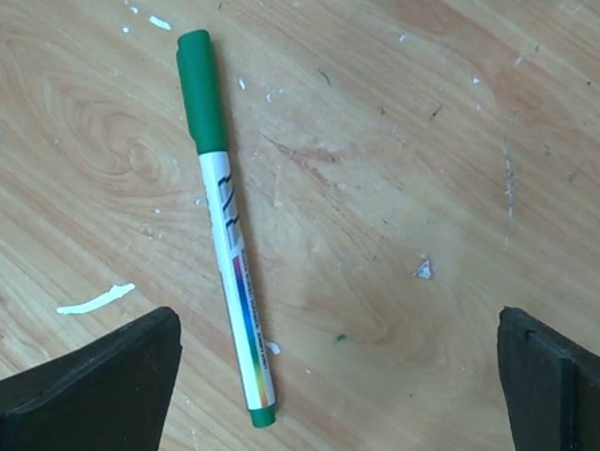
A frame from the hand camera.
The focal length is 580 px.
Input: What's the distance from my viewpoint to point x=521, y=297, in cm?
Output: About 19.3 centimeters from the camera.
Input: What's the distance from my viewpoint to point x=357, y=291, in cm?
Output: About 20.6 centimeters from the camera.
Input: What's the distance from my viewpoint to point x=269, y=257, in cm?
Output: About 21.2 centimeters from the camera.
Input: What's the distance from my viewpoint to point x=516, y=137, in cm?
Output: About 19.0 centimeters from the camera.
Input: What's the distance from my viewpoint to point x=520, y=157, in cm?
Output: About 19.0 centimeters from the camera.
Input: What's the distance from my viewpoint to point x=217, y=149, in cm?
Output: About 20.5 centimeters from the camera.
